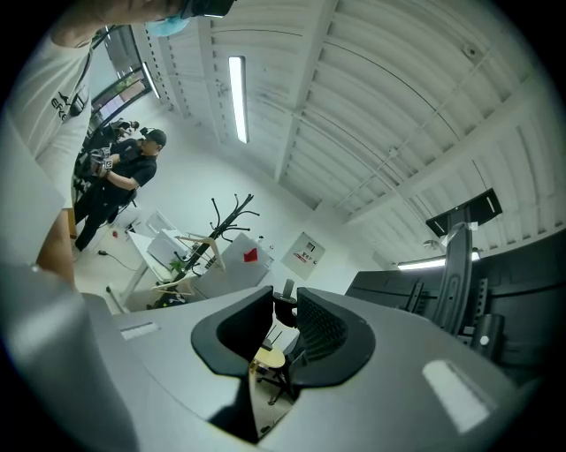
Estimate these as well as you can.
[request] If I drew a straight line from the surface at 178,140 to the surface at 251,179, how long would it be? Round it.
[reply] 2.3 meters
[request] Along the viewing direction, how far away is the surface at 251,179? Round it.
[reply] 2.4 meters
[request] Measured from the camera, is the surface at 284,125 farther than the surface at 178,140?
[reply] Nope
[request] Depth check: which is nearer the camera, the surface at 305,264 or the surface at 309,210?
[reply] The surface at 305,264
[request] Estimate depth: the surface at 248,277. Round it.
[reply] 1.4 meters
